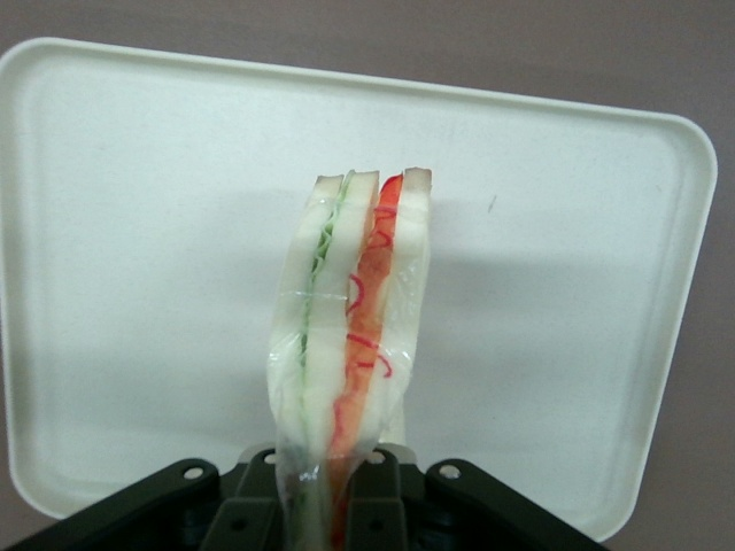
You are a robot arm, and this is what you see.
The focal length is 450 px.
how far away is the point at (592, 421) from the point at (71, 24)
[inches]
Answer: 14.5 in
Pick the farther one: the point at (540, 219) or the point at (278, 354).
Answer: the point at (540, 219)
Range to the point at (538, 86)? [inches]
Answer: 9.5 in
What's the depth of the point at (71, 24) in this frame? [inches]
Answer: 8.7 in
